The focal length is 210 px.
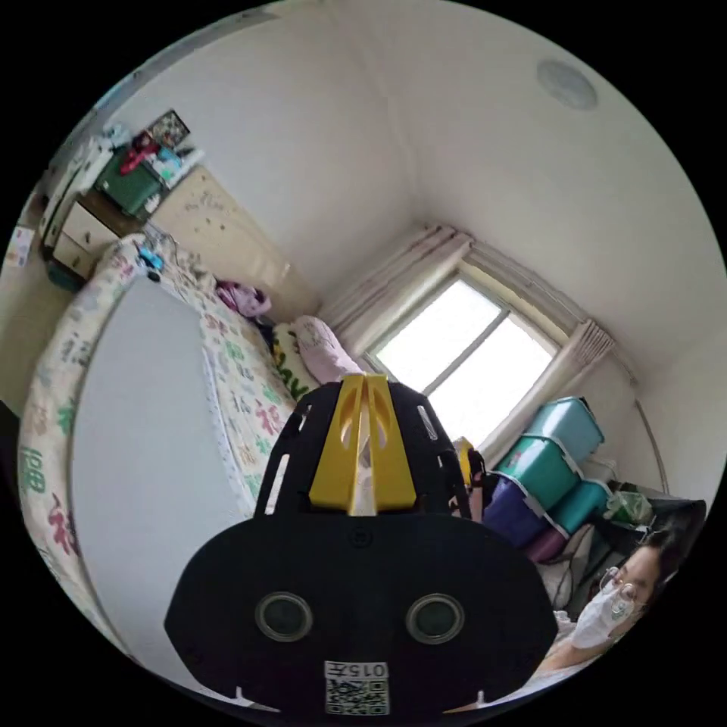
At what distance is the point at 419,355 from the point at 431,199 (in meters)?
1.946

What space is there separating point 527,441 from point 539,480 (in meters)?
0.361

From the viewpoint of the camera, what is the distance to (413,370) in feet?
7.125

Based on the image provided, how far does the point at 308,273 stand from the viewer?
2.136 metres

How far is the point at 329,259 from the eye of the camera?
2.165 metres

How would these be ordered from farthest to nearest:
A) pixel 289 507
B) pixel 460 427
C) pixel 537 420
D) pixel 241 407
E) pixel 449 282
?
pixel 449 282 > pixel 460 427 > pixel 537 420 > pixel 241 407 > pixel 289 507

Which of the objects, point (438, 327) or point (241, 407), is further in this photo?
point (438, 327)

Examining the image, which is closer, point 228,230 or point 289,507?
point 289,507

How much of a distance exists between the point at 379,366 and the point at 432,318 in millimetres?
842

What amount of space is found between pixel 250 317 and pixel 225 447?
144.6cm

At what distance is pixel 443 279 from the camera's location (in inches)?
92.51

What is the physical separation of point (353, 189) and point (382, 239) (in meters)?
0.795

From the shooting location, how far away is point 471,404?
1.879m

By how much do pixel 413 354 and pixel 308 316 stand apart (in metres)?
1.151

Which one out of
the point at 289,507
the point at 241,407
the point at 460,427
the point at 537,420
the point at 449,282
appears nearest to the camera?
the point at 289,507

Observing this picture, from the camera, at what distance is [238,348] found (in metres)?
1.177

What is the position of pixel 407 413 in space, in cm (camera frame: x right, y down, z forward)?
(1.8, 1.9, 9.2)

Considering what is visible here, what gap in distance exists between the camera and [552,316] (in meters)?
1.668

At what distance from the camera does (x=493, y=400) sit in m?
1.811

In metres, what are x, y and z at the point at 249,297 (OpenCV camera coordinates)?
(-1.027, -0.637, 1.605)

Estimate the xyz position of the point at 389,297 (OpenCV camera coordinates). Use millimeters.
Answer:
(224, -756, 2120)

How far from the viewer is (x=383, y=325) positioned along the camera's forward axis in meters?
2.152

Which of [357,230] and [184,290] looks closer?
[184,290]
